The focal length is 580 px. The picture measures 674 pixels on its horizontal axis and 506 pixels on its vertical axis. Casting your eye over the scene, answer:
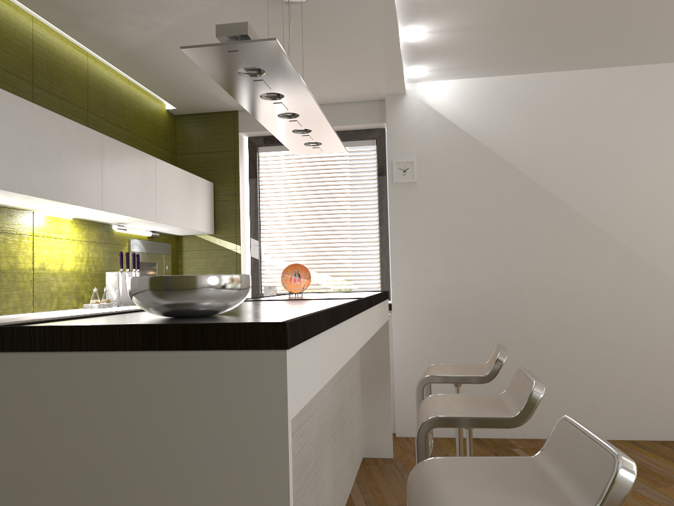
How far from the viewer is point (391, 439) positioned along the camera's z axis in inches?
156

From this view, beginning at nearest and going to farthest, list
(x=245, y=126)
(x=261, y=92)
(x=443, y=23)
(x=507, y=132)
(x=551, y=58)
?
(x=261, y=92) < (x=443, y=23) < (x=551, y=58) < (x=507, y=132) < (x=245, y=126)

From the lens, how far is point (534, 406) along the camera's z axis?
1.95 m

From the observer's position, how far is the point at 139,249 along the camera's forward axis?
4.26m

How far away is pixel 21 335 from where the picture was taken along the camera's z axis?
1.22m

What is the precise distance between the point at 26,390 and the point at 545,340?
3.85m

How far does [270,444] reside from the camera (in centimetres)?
114

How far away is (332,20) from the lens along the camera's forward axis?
3.26 meters

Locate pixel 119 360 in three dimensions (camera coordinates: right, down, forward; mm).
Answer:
(-444, 220, 1191)

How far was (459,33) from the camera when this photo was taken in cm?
369

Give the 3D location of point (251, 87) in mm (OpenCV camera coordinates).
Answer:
(-340, -655, 2311)

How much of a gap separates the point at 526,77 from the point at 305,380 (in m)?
3.87

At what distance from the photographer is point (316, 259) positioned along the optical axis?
4966 mm

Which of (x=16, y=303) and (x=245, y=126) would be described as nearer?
(x=16, y=303)

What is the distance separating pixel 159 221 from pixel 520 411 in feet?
9.03

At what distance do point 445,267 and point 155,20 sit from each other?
104 inches

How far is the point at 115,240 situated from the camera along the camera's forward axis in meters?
3.97

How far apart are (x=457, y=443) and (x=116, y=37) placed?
2.96 meters

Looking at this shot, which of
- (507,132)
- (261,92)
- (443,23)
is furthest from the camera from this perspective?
(507,132)

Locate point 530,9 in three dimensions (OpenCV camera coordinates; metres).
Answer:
(1.12, -1.41, 3.39)

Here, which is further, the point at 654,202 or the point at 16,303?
the point at 654,202

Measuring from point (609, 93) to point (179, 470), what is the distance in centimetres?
430

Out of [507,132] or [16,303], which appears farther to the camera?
[507,132]
